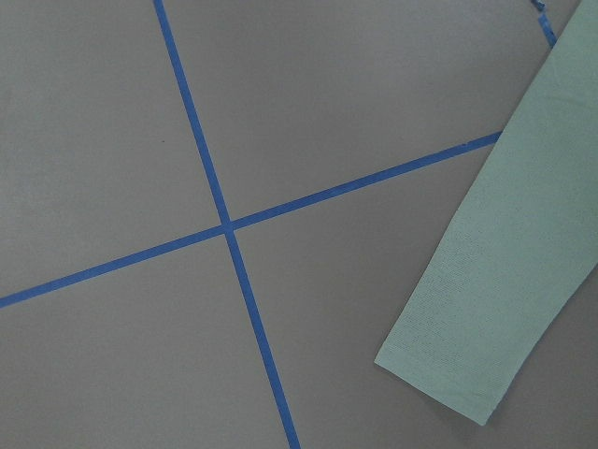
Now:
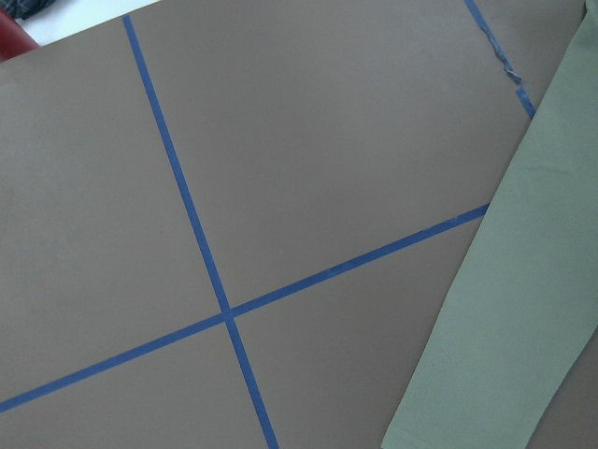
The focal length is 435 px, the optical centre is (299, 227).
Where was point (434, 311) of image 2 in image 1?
[437, 235]
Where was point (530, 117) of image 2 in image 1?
[550, 46]
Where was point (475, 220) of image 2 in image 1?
[486, 146]
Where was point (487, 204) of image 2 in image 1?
[500, 131]
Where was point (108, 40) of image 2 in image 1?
out of view
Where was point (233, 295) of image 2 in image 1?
[234, 208]
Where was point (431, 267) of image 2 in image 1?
[437, 191]
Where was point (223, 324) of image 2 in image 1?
[223, 236]
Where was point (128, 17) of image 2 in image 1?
out of view
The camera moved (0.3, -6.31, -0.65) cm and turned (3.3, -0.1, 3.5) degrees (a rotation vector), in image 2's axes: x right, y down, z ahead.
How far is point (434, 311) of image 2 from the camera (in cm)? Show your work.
Match in image 1: (437, 235)
Lens distortion: small
With the camera's turn undone = (437, 235) rotated by (-3.3, 0.1, -3.5) degrees = (439, 252)
Parallax in y = 252 - 311 = -59 px
Pixels from centre = 252 - 227 = 25 px
Depth = (focal length * move down - pixels from centre * move ahead) / parallax = (435 * (-6.31) - 25 * (-0.65)) / (-59) = (-2744.85 - (-16.25)) / (-59) = -2728.6 / (-59) = 46.2 cm
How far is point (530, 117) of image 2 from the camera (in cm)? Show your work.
Match in image 1: (550, 46)
Lens distortion: small
With the camera's turn undone = (550, 46) rotated by (-3.3, 0.1, -3.5) degrees = (535, 60)
Parallax in y = 60 - 117 = -57 px
Pixels from centre = 60 - 227 = -167 px
Depth = (focal length * move down - pixels from centre * move ahead) / parallax = (435 * (-6.31) - (-167) * (-0.65)) / (-57) = (-2744.85 - 108.55) / (-57) = -2853.4 / (-57) = 50.1 cm
